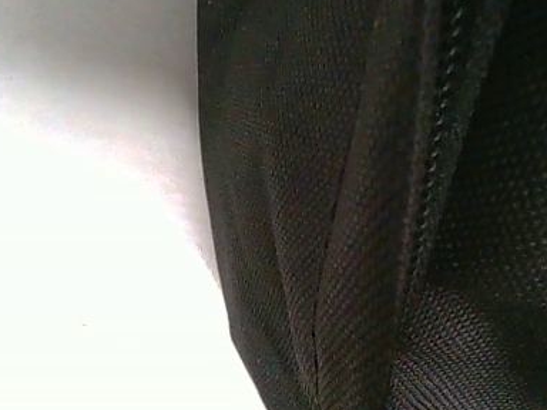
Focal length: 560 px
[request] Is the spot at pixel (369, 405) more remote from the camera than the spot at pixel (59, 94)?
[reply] no
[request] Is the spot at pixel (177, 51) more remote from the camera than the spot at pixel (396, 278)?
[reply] yes
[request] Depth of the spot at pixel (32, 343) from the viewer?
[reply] 17.5 centimeters
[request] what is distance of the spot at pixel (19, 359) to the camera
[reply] 17.5 centimeters
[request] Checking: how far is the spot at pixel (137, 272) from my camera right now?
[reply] 17.6 centimeters
